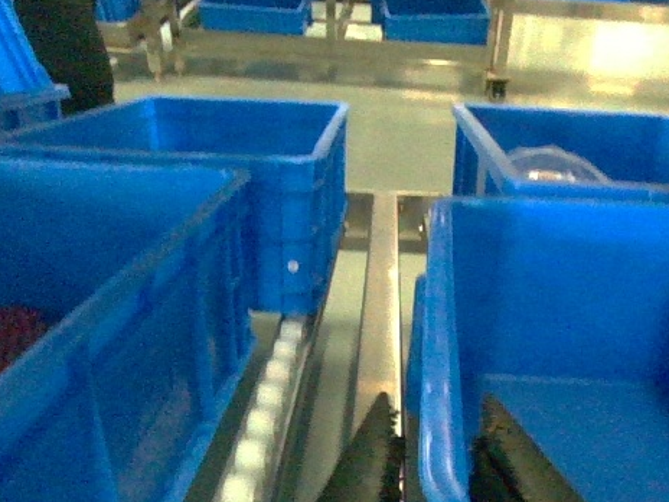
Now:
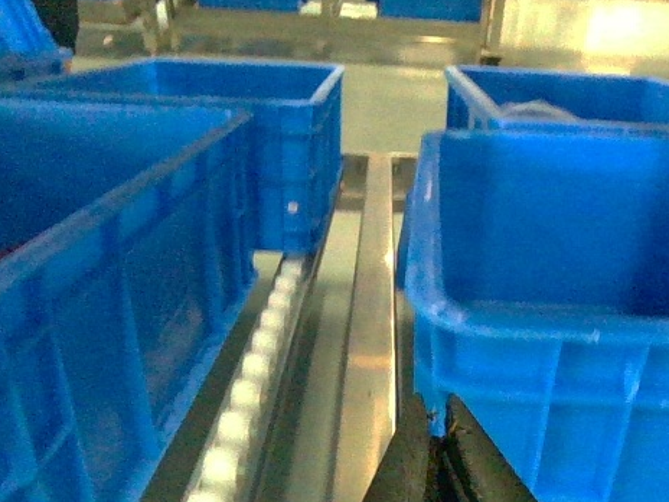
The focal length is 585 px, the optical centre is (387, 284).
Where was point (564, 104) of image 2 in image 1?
[577, 149]
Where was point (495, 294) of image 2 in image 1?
[509, 365]
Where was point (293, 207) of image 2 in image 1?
[293, 265]
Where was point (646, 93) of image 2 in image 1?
[663, 133]
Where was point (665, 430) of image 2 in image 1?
out of view
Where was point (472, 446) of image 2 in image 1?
on the gripper
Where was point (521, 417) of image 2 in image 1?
out of view
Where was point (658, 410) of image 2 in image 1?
out of view
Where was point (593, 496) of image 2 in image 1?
out of view
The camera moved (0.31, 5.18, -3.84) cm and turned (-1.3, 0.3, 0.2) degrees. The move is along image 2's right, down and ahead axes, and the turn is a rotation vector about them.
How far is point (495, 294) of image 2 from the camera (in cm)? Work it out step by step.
Same point in image 1: (509, 365)
Lens distortion: small
With the camera's turn undone = (509, 365) rotated by (1.3, -0.3, -0.2) degrees = (506, 351)
Shift in y = 351 - 294 = 57 px
Pixels from centre = 351 - 284 = 67 px
Depth = (focal length · move down - pixels from centre · move ahead) / shift = (585 · 5.18 - 67 · (-3.84)) / 57 = (3030.3 - (-257.28)) / 57 = 3287.58 / 57 = 57.7 cm
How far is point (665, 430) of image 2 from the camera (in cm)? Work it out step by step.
Same point in image 1: out of view, so can't triangulate
Depth ≈ 21.0 cm
